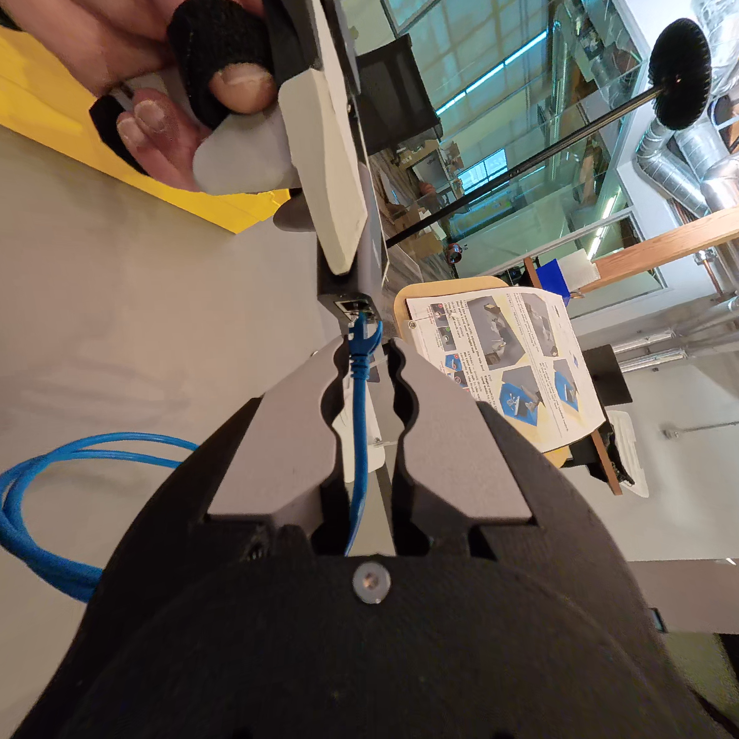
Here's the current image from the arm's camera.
**Question:** So how far away from us is the surface at (642, 511) in this picture in millimeters? Roughly is fine. Leave out the unit.
**Answer:** 3652

**Question:** So how far away from us is the surface at (535, 420) in this picture in millimeters? Roughly is fine. Leave out the unit.
**Answer:** 497

**Question:** So how far away from us is the surface at (61, 363) in this picture in millimeters? Roughly is fine. Leave out the unit.
**Answer:** 245

**Question:** So how far away from us is the surface at (378, 144) in this picture in millimeters? Roughly is fine. Leave out the unit.
**Answer:** 1167

**Question:** So how far away from us is the surface at (701, 622) in this picture in millimeters? Roughly is fine. Leave out the unit.
**Answer:** 4828

**Question:** So how far away from us is the surface at (466, 458) in this picture in millimeters? Roughly is fine. Leave out the unit.
**Answer:** 76

**Question:** Estimate the distance from the camera to the surface at (120, 490). [millimeters] Roughly is fine. Leave out the unit.
**Answer:** 251

